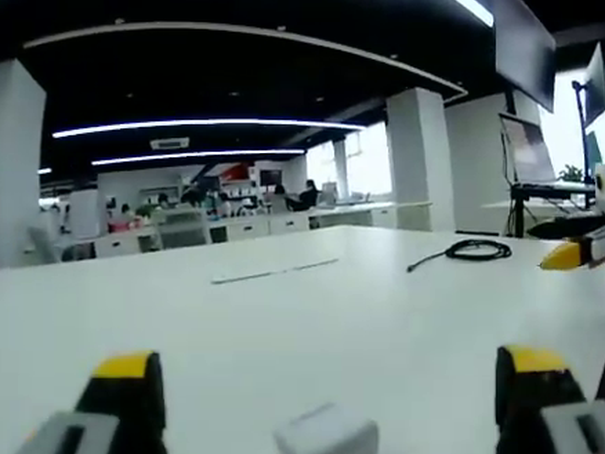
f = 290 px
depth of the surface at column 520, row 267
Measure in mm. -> 423 mm
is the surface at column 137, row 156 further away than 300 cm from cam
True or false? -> True
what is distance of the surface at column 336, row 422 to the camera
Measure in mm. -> 121 mm
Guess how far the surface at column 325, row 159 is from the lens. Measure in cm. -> 633.7 cm
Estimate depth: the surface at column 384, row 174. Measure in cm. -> 569.5 cm
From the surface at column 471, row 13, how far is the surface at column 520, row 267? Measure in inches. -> 115.5 in
